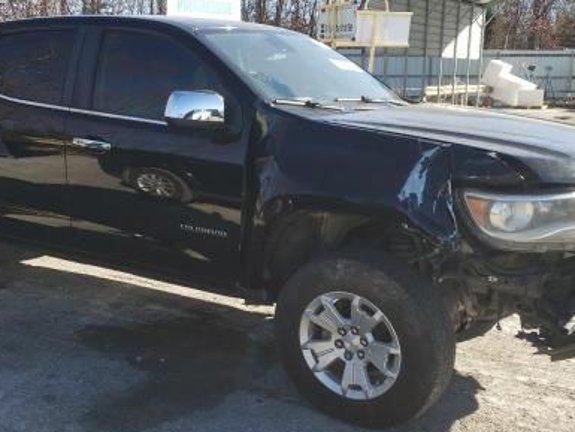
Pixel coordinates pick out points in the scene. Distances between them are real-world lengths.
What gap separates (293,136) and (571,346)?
1568 mm

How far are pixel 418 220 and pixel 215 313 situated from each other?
7.47 feet

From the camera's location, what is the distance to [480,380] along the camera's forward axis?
428 cm

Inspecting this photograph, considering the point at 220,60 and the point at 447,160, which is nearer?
the point at 447,160

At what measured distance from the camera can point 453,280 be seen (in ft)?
11.6

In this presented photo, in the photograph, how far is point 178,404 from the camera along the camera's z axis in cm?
382

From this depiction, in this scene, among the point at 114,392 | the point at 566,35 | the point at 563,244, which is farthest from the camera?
the point at 566,35

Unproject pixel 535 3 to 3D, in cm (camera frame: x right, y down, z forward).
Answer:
(1868, -1609, 5838)

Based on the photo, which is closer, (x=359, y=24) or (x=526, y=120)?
(x=526, y=120)

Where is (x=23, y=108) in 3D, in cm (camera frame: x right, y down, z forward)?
(-170, -69, 464)

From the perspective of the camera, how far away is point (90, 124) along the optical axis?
14.2 feet

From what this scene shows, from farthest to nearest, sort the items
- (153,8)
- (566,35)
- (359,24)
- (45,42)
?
1. (566,35)
2. (153,8)
3. (359,24)
4. (45,42)

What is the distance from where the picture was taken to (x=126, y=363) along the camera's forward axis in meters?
4.29

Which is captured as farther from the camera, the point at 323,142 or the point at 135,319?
the point at 135,319

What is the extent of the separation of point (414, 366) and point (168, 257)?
1.54 metres

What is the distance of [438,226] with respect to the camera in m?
3.28

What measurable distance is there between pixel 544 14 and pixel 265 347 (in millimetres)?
59128

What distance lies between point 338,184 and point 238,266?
799 millimetres

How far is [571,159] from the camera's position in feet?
11.0

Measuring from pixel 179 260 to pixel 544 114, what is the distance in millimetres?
25715

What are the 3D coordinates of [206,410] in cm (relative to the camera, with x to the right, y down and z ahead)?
(-41, 99, 377)

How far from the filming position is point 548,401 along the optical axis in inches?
160

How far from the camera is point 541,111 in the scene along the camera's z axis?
30.1m
